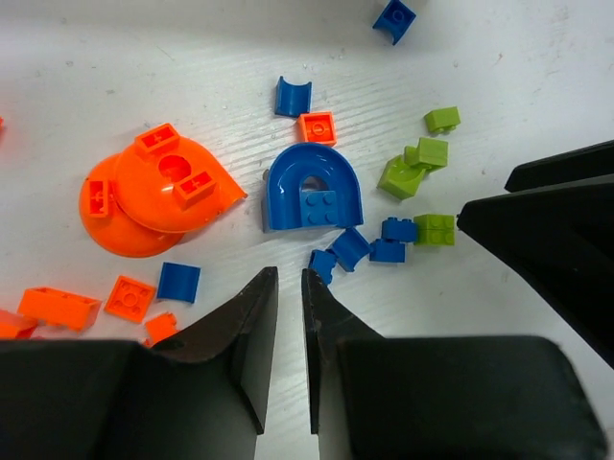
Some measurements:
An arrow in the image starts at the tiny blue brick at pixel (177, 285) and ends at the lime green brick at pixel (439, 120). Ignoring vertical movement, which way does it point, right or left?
right
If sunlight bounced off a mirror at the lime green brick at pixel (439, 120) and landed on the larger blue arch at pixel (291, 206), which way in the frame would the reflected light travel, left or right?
left
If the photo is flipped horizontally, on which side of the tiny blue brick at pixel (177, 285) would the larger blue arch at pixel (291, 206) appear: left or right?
left
